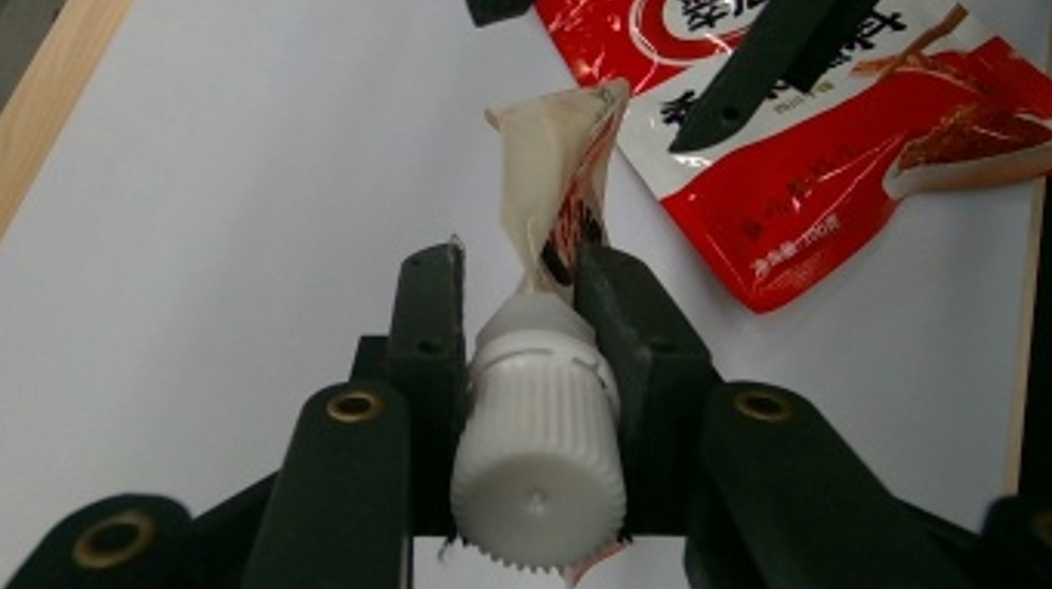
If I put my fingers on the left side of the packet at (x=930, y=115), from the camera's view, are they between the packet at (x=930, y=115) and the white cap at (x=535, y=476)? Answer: yes
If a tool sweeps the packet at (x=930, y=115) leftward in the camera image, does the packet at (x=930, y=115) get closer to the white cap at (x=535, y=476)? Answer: yes
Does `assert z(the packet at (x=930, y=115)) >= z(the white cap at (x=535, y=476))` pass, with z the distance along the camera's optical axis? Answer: yes
